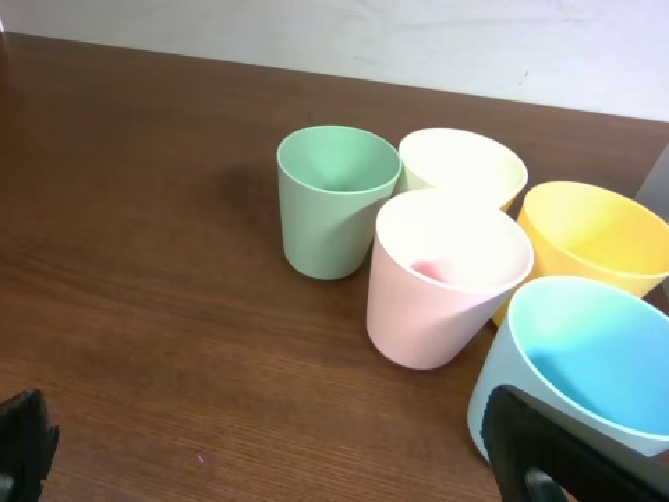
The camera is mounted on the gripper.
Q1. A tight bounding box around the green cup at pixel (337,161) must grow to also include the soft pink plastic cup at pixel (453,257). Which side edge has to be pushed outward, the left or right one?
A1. right

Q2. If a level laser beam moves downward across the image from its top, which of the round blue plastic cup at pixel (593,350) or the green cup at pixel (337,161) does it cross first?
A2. the green cup

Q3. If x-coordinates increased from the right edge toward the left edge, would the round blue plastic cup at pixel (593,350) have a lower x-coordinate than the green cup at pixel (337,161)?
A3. yes

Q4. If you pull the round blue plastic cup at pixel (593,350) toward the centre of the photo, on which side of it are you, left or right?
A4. left

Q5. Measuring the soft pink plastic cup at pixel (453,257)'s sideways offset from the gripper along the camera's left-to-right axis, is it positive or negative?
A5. positive

